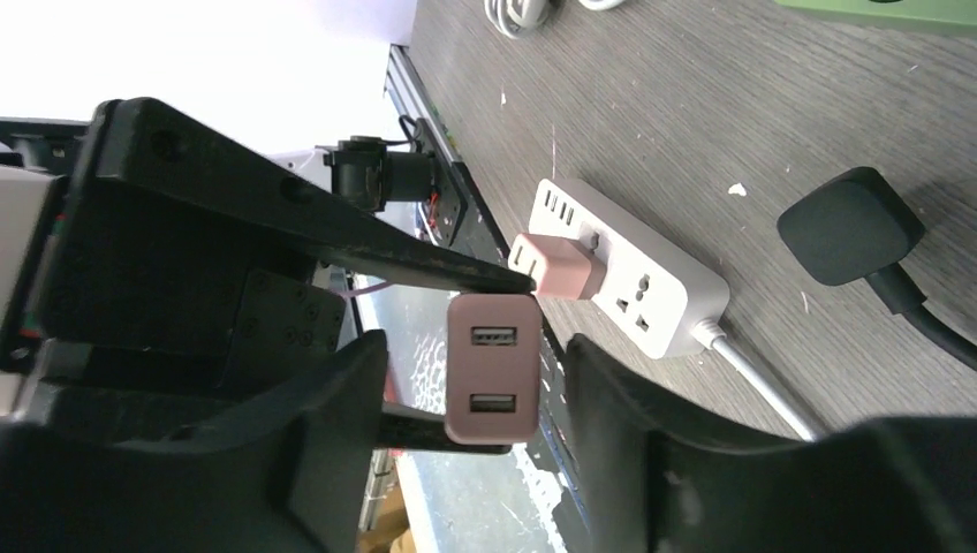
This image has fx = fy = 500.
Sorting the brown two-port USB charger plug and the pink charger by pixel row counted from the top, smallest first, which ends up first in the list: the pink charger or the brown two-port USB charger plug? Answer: The pink charger
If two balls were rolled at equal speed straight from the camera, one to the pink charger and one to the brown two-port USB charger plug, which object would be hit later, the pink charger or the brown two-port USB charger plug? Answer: The pink charger
